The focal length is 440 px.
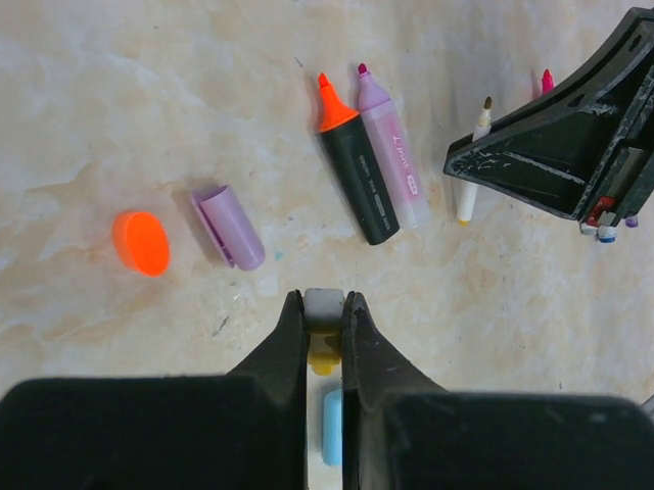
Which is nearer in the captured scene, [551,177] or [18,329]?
[18,329]

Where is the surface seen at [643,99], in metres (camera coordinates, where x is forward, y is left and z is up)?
(0.202, -0.147, 0.068)

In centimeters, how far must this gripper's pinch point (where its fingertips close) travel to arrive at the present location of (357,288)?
12.0

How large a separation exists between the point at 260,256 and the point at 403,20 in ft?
0.598

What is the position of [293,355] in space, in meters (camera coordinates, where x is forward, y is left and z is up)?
(0.092, 0.007, -0.023)

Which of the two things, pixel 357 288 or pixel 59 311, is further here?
pixel 357 288

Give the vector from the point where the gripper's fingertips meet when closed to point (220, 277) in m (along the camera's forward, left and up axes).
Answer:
(0.071, 0.054, 0.003)

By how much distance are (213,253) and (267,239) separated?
3.0 centimetres

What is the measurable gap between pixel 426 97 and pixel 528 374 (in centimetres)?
24.8

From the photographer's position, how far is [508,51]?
0.339 m

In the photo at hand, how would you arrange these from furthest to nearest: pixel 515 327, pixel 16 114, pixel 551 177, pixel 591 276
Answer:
pixel 591 276 > pixel 515 327 > pixel 551 177 > pixel 16 114

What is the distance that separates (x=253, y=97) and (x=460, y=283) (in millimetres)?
193

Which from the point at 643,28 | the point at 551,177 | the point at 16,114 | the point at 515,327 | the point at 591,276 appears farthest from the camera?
the point at 591,276

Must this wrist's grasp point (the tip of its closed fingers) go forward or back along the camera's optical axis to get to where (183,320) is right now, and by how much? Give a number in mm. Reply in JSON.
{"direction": "forward", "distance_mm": 62}

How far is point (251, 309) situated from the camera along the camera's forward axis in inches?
9.07

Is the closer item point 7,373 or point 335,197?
point 7,373

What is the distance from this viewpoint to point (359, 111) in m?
0.257

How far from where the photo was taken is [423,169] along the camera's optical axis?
0.294 meters

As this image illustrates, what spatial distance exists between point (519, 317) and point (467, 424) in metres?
0.365

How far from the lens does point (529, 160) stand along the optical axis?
0.813 ft

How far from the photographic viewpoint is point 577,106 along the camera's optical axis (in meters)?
0.219

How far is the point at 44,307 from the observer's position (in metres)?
0.180

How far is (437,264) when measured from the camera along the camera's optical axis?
306 millimetres

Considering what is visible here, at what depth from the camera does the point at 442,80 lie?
30.1 centimetres

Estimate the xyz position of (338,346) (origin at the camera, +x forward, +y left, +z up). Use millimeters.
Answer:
(128, -3, -29)

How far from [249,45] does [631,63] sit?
0.180 meters

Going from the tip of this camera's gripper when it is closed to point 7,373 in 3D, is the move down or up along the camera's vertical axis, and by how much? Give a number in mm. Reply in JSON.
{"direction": "down", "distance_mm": 31}
